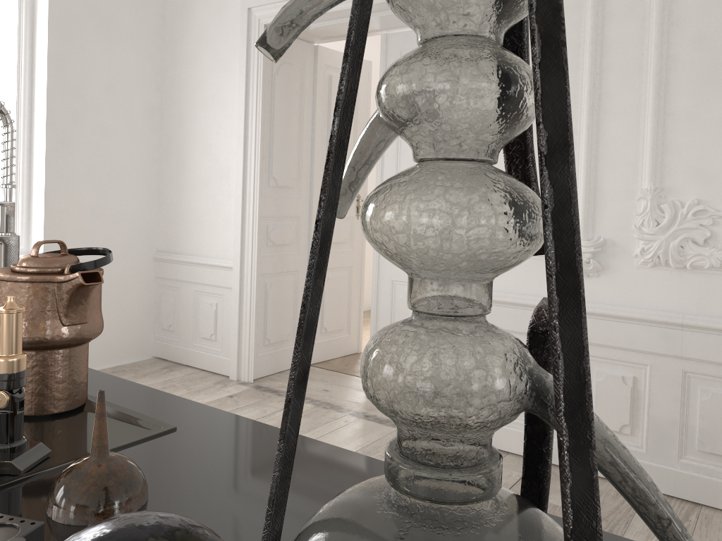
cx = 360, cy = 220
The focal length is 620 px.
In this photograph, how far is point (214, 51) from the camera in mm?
4429

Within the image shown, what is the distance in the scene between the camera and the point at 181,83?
4635 mm

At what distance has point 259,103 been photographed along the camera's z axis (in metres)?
4.18

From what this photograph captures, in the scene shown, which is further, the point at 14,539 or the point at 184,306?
the point at 184,306

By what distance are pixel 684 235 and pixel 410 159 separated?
6.14 ft

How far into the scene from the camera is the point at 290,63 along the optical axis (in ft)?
14.6

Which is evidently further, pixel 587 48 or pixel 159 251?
pixel 159 251

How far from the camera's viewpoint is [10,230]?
1.36 meters

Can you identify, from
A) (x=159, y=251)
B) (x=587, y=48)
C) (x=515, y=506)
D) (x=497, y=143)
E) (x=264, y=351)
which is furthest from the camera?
(x=159, y=251)

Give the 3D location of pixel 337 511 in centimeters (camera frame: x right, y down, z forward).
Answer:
(-1, 17, 37)

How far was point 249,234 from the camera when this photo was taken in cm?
422

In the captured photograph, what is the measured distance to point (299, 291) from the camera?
464cm

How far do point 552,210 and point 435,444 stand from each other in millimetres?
144

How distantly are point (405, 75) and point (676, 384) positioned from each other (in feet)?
9.43

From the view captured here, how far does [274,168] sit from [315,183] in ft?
1.44

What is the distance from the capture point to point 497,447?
3.20 metres

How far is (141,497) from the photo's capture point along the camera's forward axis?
0.72m

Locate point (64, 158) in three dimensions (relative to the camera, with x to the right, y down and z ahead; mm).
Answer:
(-1977, -413, 4156)

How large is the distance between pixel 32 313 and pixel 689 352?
103 inches

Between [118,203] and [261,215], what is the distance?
1100 mm

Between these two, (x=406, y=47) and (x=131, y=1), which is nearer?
(x=406, y=47)

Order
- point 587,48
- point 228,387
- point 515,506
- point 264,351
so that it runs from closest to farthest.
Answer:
point 515,506, point 587,48, point 228,387, point 264,351

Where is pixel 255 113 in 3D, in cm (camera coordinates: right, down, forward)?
(-71, -72, 418)
